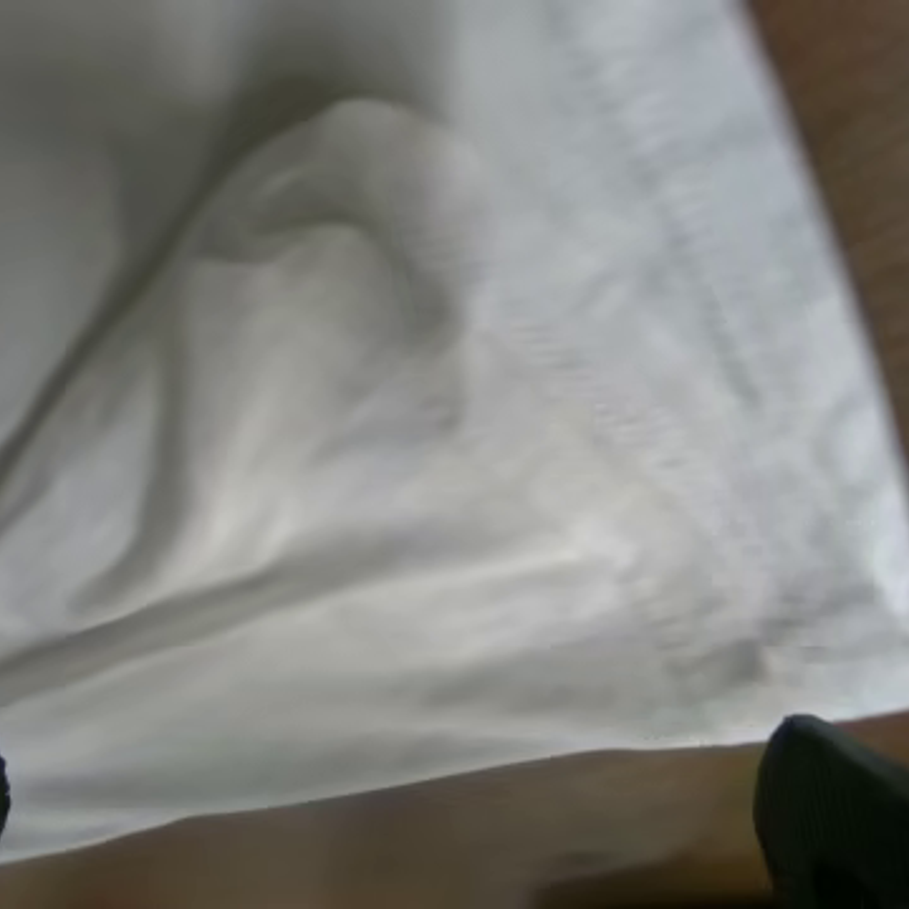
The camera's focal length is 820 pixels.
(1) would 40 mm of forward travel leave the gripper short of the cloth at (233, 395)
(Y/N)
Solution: Y
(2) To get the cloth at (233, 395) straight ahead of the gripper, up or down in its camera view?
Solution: up
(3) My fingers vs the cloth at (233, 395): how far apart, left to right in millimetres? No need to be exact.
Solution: 30 to the left
